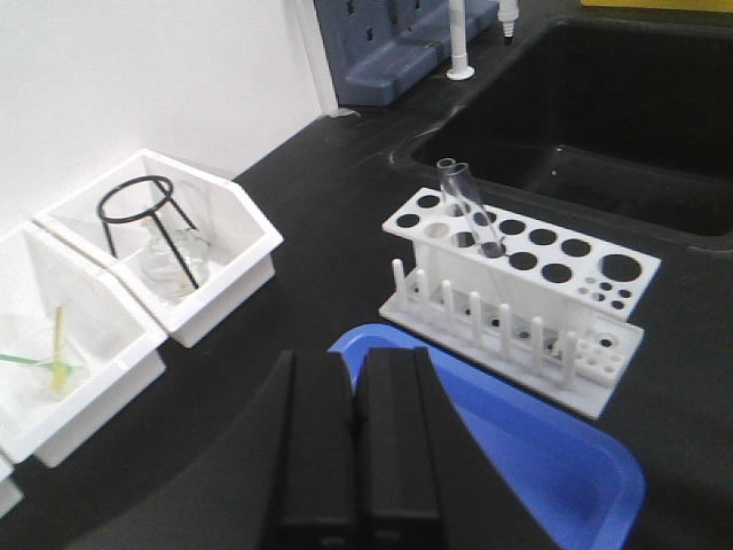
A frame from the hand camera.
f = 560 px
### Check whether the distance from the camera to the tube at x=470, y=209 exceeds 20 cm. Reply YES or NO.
YES

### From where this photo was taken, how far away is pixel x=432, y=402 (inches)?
4.1

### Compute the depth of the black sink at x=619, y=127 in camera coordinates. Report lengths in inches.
40.6

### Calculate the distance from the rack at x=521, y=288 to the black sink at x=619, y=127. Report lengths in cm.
71.0

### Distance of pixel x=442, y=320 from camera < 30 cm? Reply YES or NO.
NO

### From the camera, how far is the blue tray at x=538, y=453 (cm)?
43.5

